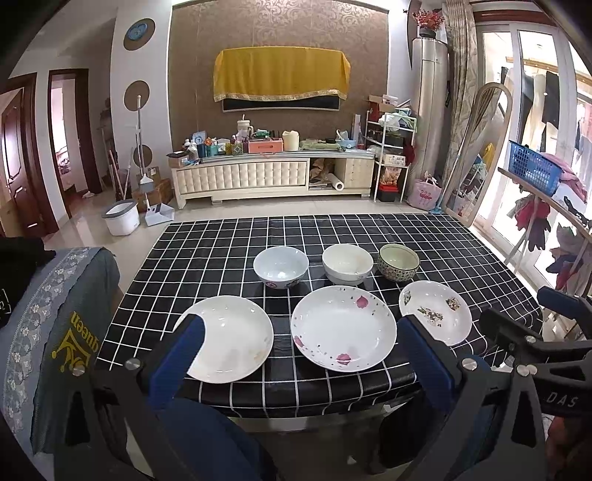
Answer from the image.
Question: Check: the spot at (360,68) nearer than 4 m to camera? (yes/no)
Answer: yes

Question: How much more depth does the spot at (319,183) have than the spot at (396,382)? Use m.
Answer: 1.68

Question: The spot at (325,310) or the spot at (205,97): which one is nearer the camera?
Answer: spot at (325,310)

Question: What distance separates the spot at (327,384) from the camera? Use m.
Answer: 0.31

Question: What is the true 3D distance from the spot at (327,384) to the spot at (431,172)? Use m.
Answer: 2.23

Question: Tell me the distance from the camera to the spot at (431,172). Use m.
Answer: 1.88

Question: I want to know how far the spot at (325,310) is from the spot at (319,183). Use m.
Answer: 1.72

